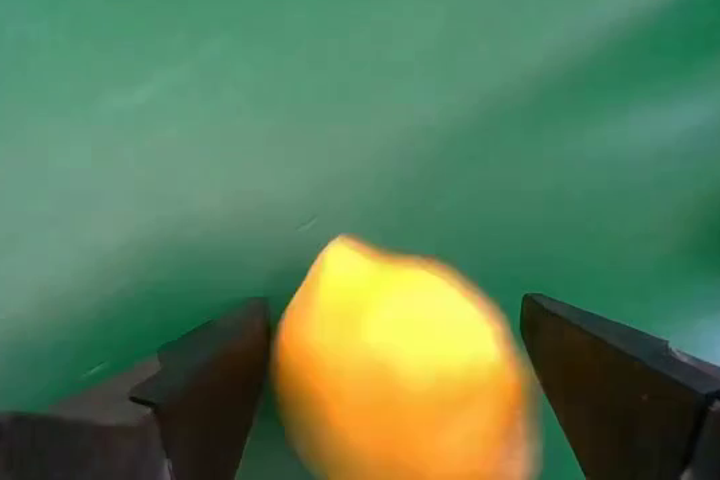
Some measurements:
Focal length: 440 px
How far apart are the fingertips and the lemon at pixel (x=398, y=366), in metres? Format: JSON

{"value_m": 0.020}

